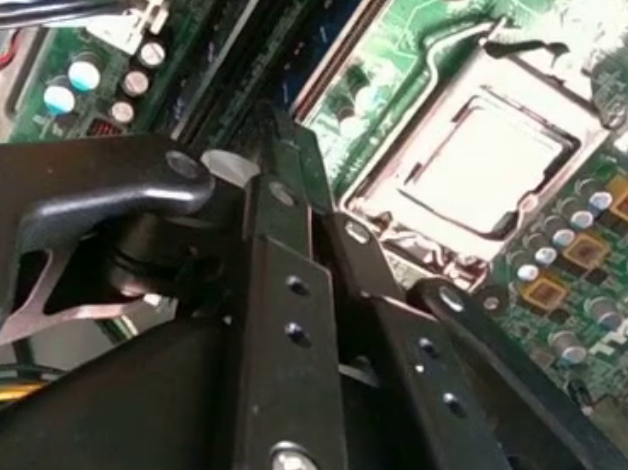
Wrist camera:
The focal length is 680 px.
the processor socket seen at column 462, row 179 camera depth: 18.7 cm.
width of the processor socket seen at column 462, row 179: 5.7 cm.
